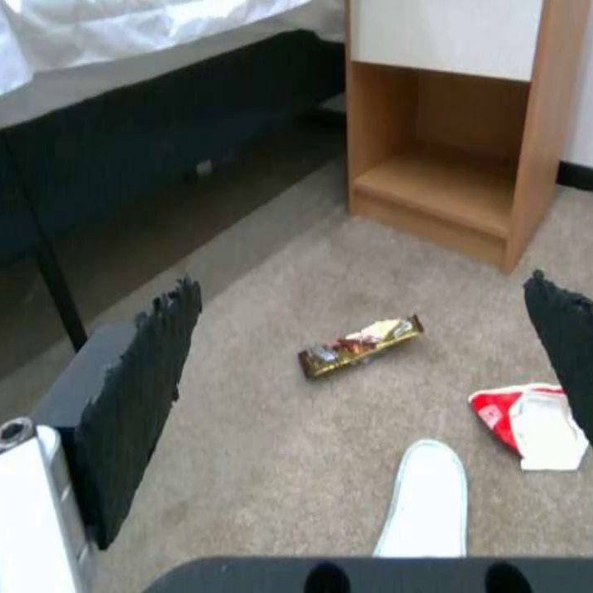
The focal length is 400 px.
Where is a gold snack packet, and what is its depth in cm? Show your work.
Pixel: (322, 359)
Opposite edges: (301, 366), (420, 322)
Size in pixels = √((420 - 301)² + (366 - 322)²) = 127 px
Physical size ≈ 19.6 cm
Depth = focal length × physical size / size in pixels = 400 × 19.6 / 127 = 61.7 cm
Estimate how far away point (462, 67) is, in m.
0.69
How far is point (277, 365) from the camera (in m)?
0.66
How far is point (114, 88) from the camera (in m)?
0.60
